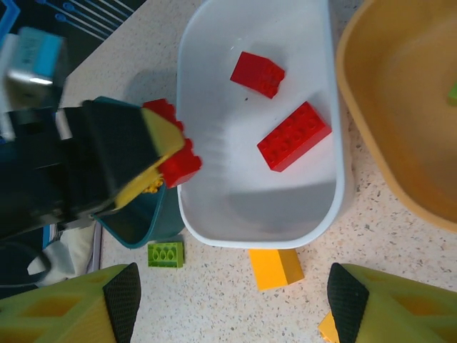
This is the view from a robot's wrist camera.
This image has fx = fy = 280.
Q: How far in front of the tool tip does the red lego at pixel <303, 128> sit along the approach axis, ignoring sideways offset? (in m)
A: Roughly 0.172 m ahead of the tips.
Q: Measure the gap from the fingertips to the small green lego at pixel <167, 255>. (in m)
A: approx 0.291 m
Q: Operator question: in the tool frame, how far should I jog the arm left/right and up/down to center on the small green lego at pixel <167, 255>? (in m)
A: Move 0.083 m to the left and 0.183 m down.
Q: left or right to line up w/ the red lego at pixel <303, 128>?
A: Right, as far as I can tell.
